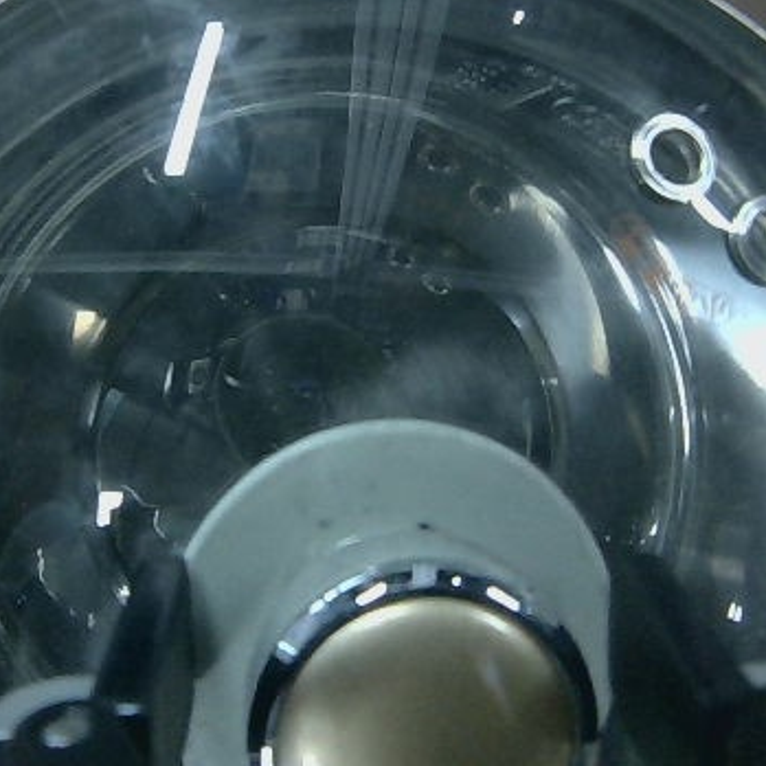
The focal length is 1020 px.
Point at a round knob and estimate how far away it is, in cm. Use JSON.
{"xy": [422, 710], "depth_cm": 12.5}
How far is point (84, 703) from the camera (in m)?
0.11
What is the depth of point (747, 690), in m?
0.11
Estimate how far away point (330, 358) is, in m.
0.28
